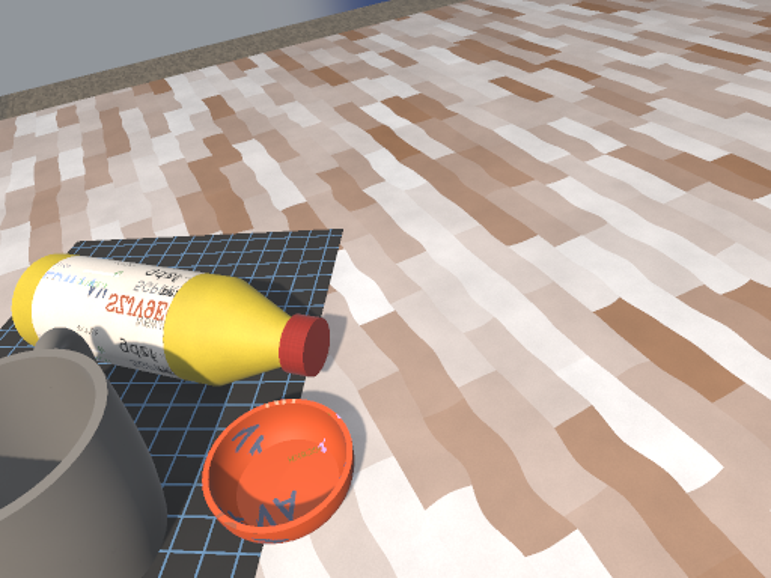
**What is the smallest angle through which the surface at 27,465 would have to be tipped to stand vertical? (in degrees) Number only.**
7

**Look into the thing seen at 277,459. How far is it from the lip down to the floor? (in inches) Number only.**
0.8

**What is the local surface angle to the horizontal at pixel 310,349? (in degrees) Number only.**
89

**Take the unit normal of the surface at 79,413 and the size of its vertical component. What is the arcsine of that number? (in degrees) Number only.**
4

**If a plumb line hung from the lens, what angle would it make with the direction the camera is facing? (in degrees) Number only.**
51

